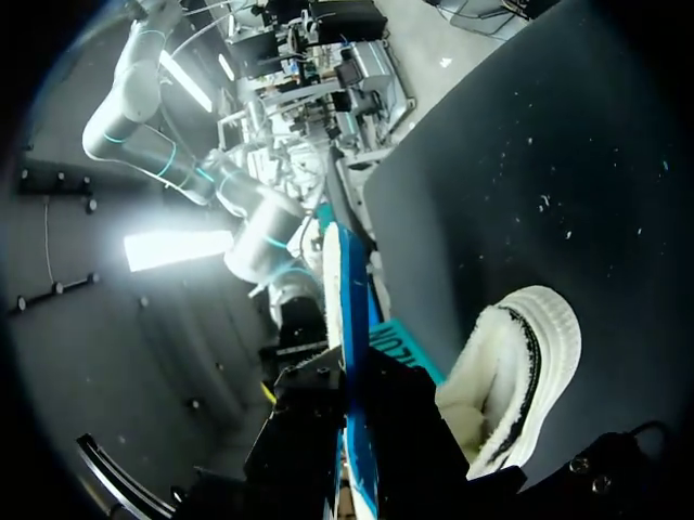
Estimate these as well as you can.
Would you say the shoe at pixel (525, 374) sits under 62 mm away from the camera? True or false?
Answer: false
Compare the depth of the insole at pixel (349, 326) and the surface at (252, 378). Which is farther? Tell me briefly.
Answer: Farther: the surface at (252, 378)
How much distance separates the camera from the surface at (537, 335) (mm)? Tell me briefly.
Answer: 94 mm.
Checking: how far is the surface at (484, 147) from my camera right now (mm)? Tell me briefly.
Answer: Around 135 mm.
Is the surface at (484, 102) nearer to the point the photo was taken from than the surface at (352, 151)? True or false?
Answer: true
